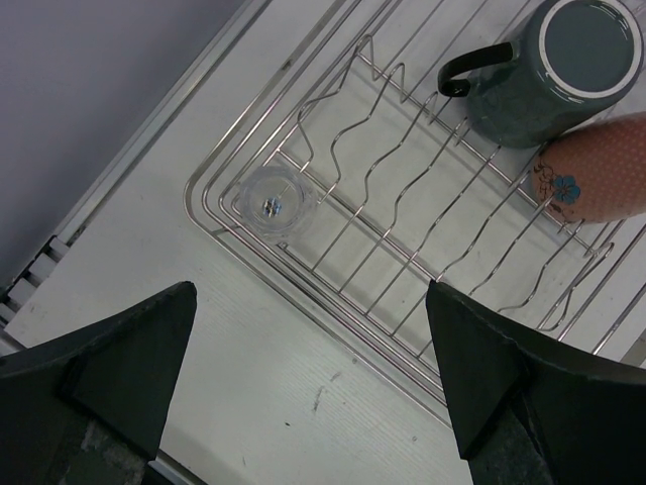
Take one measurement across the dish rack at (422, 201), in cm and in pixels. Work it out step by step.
Physical size: about 38.4 cm
Edges: (292, 53), (608, 307)
Size in pixels = sqrt((608 - 292)^2 + (307 - 53)^2) = 405 px
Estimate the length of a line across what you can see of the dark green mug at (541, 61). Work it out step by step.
Physical size: about 7.9 cm
Edges: (519, 25), (579, 122)
Size in pixels = sqrt((579 - 519)^2 + (122 - 25)^2) = 114 px
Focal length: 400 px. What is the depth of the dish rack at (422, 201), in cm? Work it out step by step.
Depth = focal length * physical size / size in pixels = 400 * 38.4 / 405 = 37.9 cm
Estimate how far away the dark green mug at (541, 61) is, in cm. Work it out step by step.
Depth = focal length * physical size / size in pixels = 400 * 7.9 / 114 = 27.7 cm
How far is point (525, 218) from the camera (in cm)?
37.1
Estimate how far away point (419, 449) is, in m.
0.36
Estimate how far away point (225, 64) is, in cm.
35.8
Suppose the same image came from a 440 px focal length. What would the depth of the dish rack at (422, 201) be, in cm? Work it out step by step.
Depth = focal length * physical size / size in pixels = 440 * 38.4 / 405 = 41.7 cm
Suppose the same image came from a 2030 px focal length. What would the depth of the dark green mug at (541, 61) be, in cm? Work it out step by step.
Depth = focal length * physical size / size in pixels = 2030 * 7.9 / 114 = 140.7 cm
